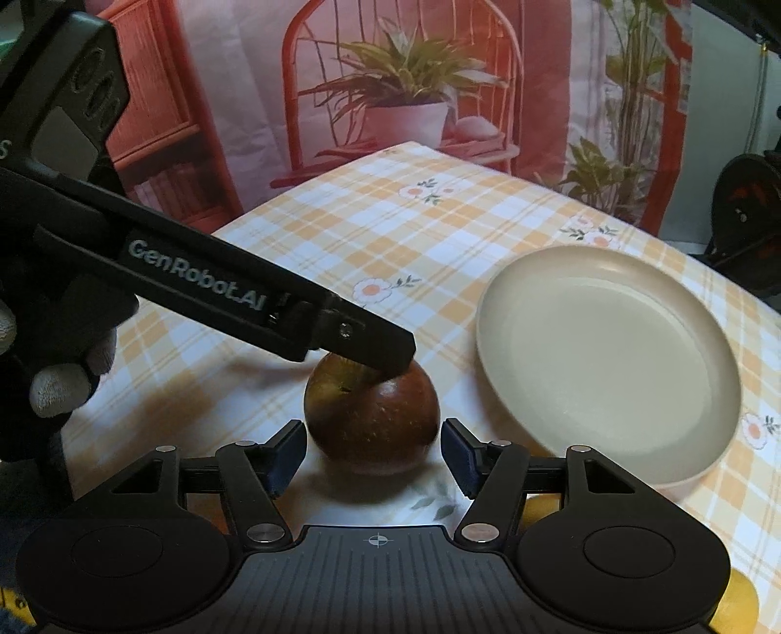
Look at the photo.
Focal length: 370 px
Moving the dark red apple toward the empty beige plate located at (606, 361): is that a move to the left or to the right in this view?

right

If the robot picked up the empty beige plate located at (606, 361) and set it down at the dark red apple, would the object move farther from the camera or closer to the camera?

closer

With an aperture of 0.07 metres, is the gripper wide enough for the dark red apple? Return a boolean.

true

